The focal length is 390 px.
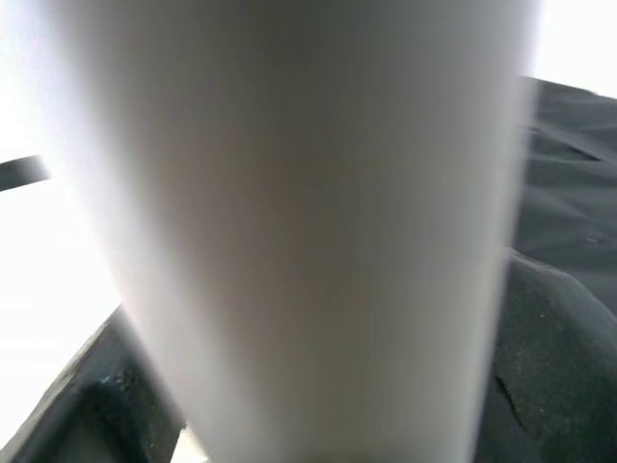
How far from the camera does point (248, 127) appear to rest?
6.5cm

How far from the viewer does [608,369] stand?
4.5 cm

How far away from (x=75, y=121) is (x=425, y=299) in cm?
10.0

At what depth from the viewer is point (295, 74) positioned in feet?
0.216

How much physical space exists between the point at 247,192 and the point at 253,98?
0.025 meters

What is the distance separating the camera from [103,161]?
100mm

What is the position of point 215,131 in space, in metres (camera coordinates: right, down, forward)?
(-0.016, -0.016, 0.067)

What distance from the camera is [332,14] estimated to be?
69 mm

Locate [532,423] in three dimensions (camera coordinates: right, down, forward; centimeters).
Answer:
(3.6, 3.1, 6.2)

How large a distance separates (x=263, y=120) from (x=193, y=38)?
0.060 feet

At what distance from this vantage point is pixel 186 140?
7.0cm

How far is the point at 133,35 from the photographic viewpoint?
0.242 feet

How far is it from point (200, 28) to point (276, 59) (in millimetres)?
14

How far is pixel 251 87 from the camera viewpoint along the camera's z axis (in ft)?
0.208

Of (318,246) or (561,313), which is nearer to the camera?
(561,313)

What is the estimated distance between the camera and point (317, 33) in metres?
0.067

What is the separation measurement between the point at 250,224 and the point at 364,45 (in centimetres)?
4.7

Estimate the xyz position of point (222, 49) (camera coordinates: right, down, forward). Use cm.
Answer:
(-1.4, -2.9, 6.4)

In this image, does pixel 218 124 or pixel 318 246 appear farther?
pixel 318 246

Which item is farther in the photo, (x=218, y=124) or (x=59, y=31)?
(x=59, y=31)
